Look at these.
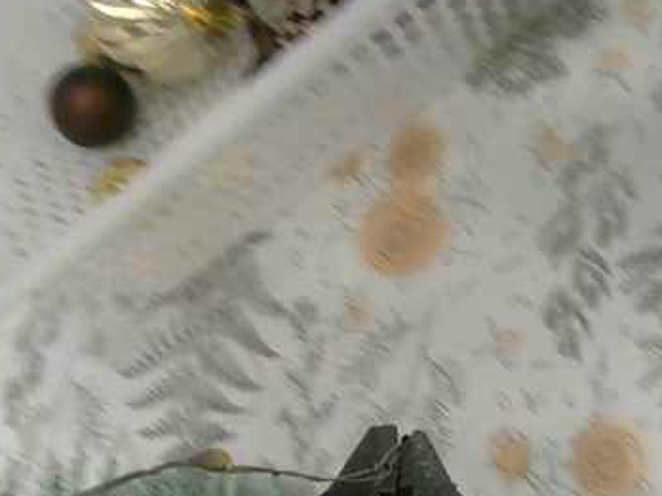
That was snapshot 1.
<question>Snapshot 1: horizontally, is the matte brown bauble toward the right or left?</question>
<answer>Left</answer>
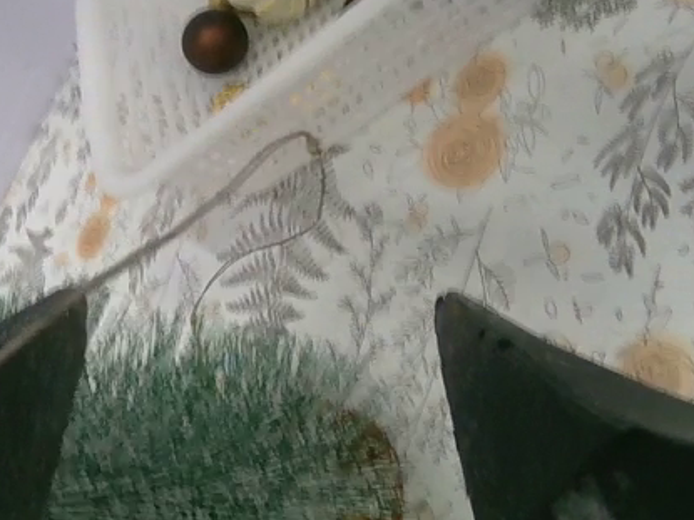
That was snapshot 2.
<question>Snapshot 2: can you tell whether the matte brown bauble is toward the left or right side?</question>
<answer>Left</answer>
